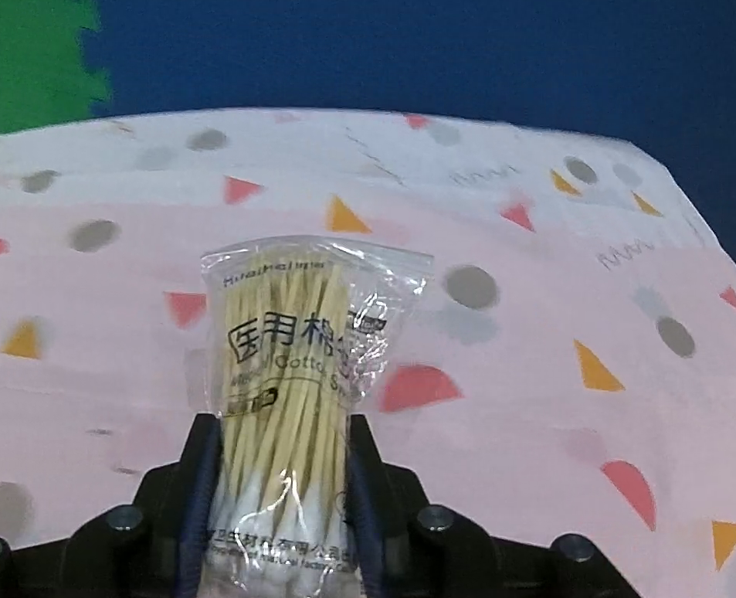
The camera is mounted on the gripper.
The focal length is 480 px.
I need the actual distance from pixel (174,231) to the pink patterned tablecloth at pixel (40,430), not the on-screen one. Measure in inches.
Approximately 5.6in.
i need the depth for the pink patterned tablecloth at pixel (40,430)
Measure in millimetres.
165mm, roughly.
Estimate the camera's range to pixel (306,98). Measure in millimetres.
About 385mm from the camera.
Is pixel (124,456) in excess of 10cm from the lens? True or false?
true
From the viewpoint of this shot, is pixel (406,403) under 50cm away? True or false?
true
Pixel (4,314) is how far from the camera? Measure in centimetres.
About 20.4cm.
